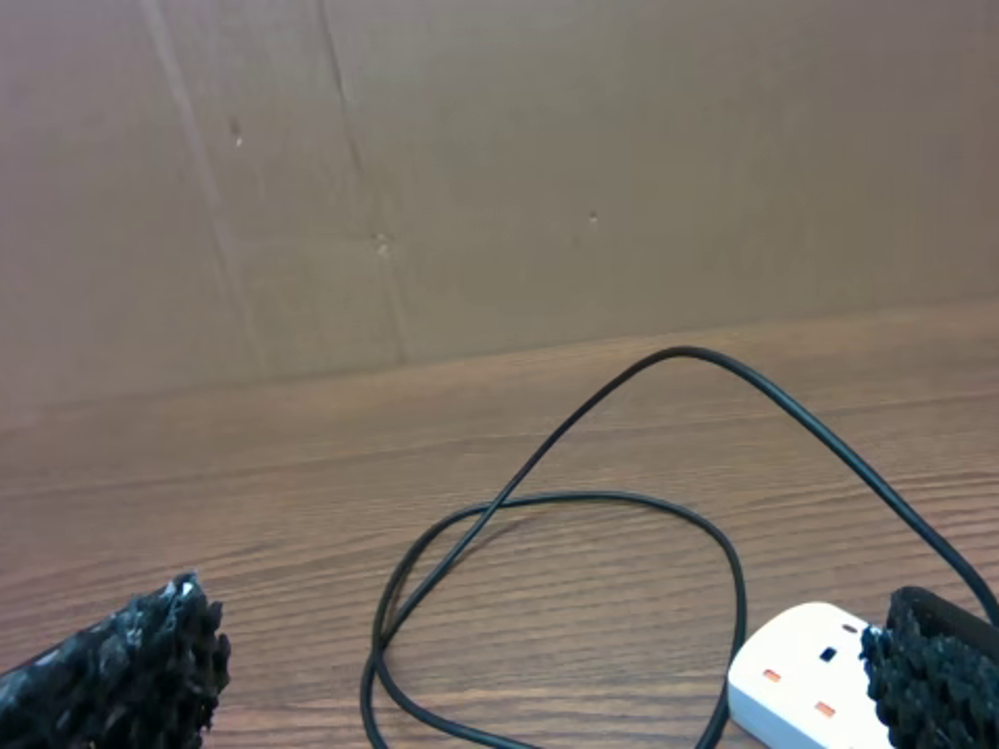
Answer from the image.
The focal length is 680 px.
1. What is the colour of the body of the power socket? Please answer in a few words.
It is white.
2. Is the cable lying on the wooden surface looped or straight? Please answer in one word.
Looped
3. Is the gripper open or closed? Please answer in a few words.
The gripper is open.
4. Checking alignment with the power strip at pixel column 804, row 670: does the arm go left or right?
Right.
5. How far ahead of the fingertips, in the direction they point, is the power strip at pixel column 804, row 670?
5 in.
